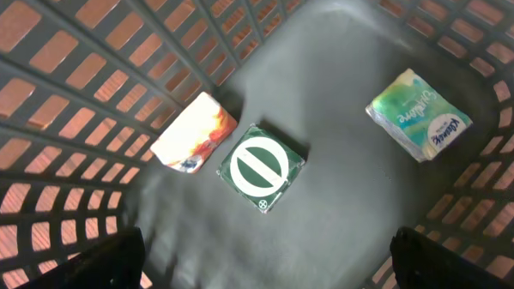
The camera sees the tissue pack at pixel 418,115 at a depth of 24 centimetres.
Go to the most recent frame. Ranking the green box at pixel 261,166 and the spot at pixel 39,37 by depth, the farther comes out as the green box at pixel 261,166.
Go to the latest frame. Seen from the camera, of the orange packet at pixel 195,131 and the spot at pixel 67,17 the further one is the orange packet at pixel 195,131.
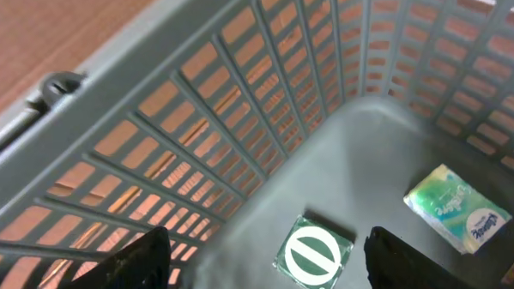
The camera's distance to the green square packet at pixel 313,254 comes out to 28 centimetres.
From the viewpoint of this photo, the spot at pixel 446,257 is 27 centimetres away.
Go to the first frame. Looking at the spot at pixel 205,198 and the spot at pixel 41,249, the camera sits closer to the spot at pixel 41,249.
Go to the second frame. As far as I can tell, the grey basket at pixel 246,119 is 25 centimetres from the camera.
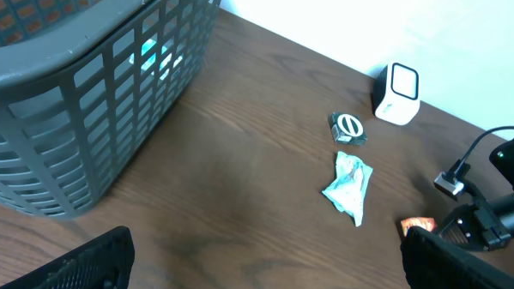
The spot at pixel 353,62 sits 71 centimetres from the camera.
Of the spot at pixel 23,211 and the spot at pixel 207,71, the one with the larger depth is the spot at pixel 207,71.
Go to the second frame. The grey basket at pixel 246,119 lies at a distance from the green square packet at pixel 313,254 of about 15 centimetres.
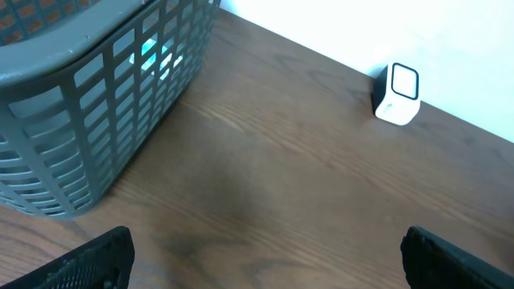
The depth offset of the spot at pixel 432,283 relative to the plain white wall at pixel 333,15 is -57 centimetres.
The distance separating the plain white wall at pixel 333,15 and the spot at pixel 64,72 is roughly 62 centimetres.
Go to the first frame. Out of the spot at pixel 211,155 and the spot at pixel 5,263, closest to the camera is the spot at pixel 5,263.
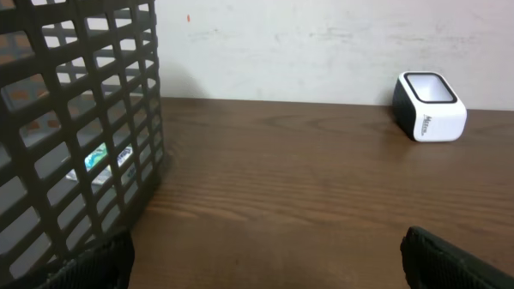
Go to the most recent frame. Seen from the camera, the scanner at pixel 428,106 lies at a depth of 44 centimetres.
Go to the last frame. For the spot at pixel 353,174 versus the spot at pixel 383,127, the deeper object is the spot at pixel 383,127.
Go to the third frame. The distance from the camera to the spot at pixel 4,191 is 23 centimetres.
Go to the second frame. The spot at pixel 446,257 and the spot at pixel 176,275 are 29 centimetres apart.
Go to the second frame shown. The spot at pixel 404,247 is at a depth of 8 centimetres.
